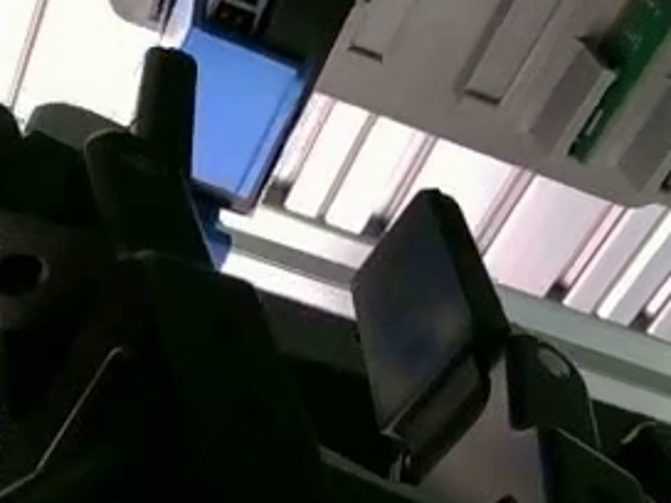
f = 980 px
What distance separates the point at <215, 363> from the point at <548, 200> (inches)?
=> Between the point at <215, 363> and the point at <548, 200>, the distance is 11.8 inches.
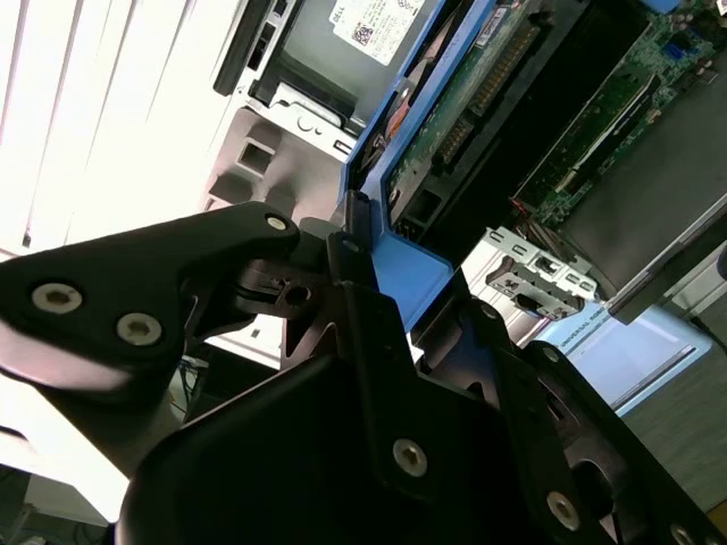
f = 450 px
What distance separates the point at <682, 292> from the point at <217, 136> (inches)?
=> Between the point at <682, 292> and the point at <217, 136>, the distance is 23.3 inches.
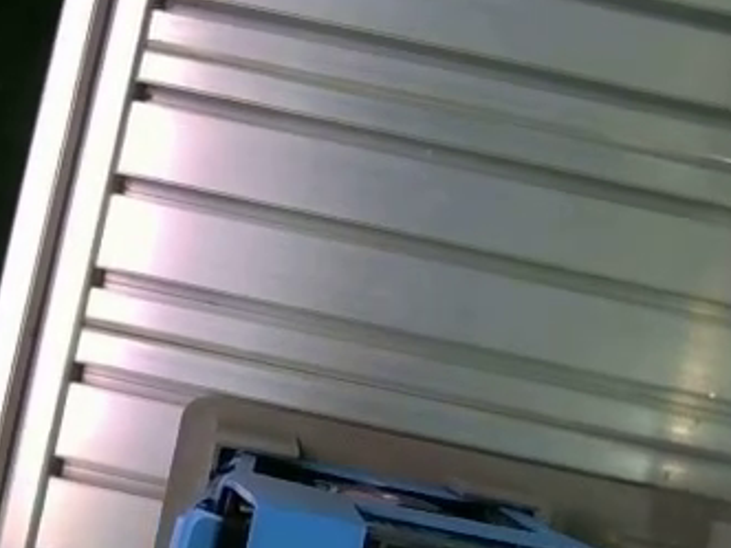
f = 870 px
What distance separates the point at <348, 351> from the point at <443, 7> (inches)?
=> Between the point at <348, 351> and the point at <443, 7>, the distance is 5.8 inches.
